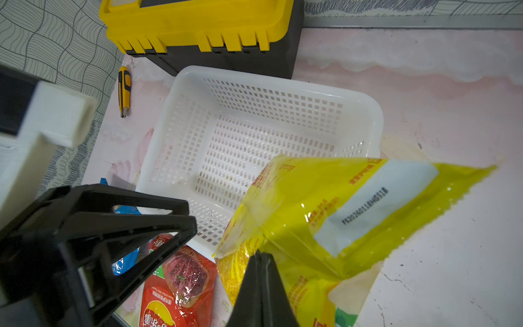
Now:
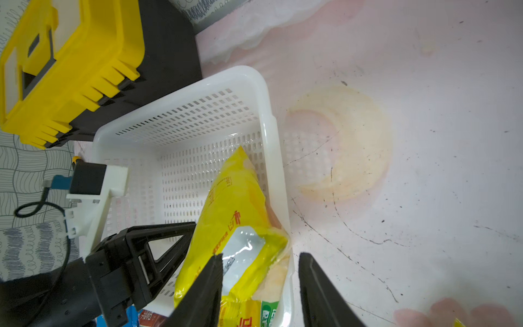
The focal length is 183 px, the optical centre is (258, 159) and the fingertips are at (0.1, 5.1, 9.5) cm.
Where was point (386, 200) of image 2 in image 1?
[411, 251]
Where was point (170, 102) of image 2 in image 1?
[281, 85]
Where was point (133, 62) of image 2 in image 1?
[272, 37]
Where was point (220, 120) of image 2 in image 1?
[303, 118]
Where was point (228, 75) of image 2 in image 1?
[351, 95]
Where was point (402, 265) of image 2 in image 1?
[402, 303]
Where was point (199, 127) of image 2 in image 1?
[279, 113]
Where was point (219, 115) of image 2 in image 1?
[308, 115]
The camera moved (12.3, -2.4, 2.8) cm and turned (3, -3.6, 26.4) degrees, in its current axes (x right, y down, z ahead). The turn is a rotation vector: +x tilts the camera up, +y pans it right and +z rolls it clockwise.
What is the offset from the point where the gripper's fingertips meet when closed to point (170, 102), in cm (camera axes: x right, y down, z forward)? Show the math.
Match in image 1: (281, 85)
Lens distortion: small
With the camera's turn undone = (281, 85) rotated by (-3, 3.6, -26.4) degrees = (259, 90)
Shift in x = 259 − 170 = 89 px
Pixels from centre = 259 − 258 = 1 px
Depth = (focal length × move right − pixels from centre × move ahead) ÷ shift = (183 × 12.3 − 1 × 2.8) ÷ 89 = (2250.9 − 2.8) ÷ 89 = 2248.1 ÷ 89 = 25.3 cm
Right of the camera ≈ -12.2 cm
Down from the camera ≈ -7.4 cm
From the fingertips = (right, down, depth) − fingertips = (-12.2, -7.4, 25.3) − (0.1, 5.1, 9.5) = (-12.3, -12.5, 15.8) cm
Between the fingers? no
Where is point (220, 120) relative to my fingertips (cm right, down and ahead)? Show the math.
Match in image 1: (303, 118)
Lens distortion: small
With the camera's turn undone = (303, 118) rotated by (-3, 3.6, -26.4) degrees = (293, 109)
Shift in x = 293 − 220 = 73 px
Pixels from centre = 293 − 258 = 35 px
Depth = (focal length × move right − pixels from centre × move ahead) ÷ shift = (183 × 12.3 − 35 × 2.8) ÷ 73 = (2250.9 − 98) ÷ 73 = 2152.9 ÷ 73 = 29.5 cm
Right of the camera ≈ -6.2 cm
Down from the camera ≈ -5.9 cm
From the fingertips = (right, down, depth) − fingertips = (-6.2, -5.9, 29.5) − (0.1, 5.1, 9.5) = (-6.3, -11.0, 20.0) cm
Between the fingers? no
